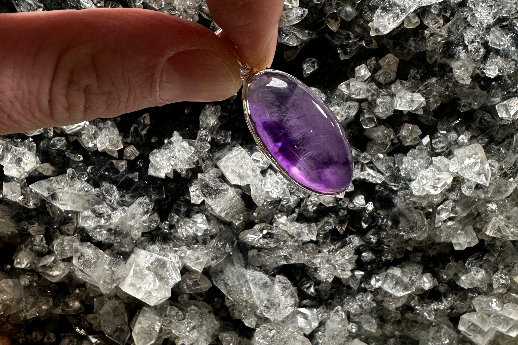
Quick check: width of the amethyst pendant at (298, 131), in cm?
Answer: 1.4 centimetres
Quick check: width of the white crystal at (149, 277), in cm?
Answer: 1.1 centimetres
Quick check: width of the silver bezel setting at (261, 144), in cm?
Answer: 1.4 centimetres
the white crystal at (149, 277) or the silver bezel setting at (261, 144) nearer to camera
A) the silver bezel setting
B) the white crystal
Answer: A) the silver bezel setting
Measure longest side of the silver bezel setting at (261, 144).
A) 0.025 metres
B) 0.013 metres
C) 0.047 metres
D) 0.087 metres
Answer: A) 0.025 metres
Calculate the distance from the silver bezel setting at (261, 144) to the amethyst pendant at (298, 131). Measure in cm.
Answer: 0.8 centimetres
